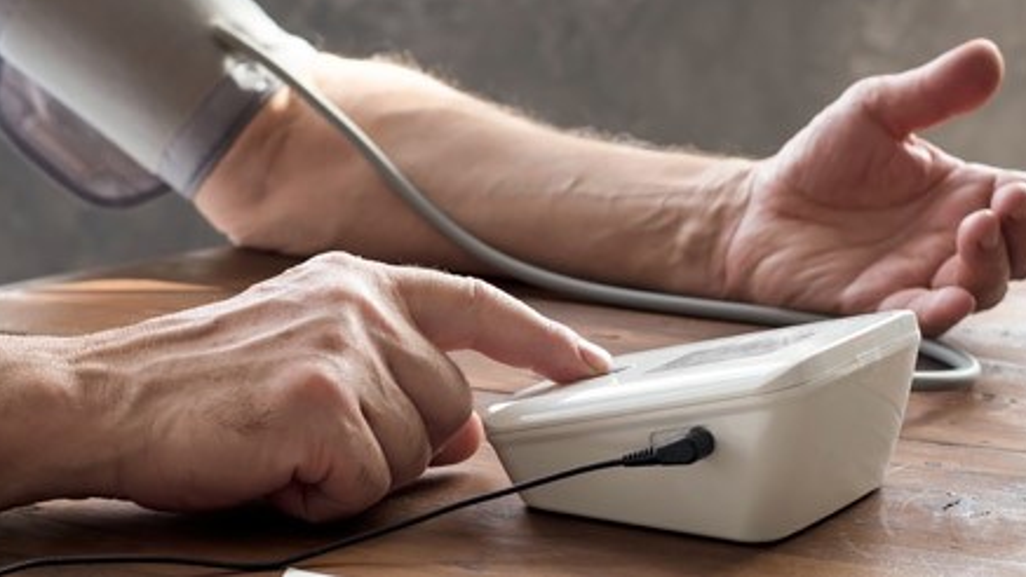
<question>At what distance from the camera does the white device housing appear? Round it.</question>
<answer>1.1 m</answer>
<question>How far back from the lens is the spot at (498, 167)? Round it.</question>
<answer>1.6 m</answer>
<question>Tell me how far into the scene the spot at (336, 188) sits, measured from the camera. Round it.</question>
<answer>1.6 m</answer>
<question>From the camera, how far is the spot at (196, 381)? Round it.</question>
<answer>1.1 m</answer>
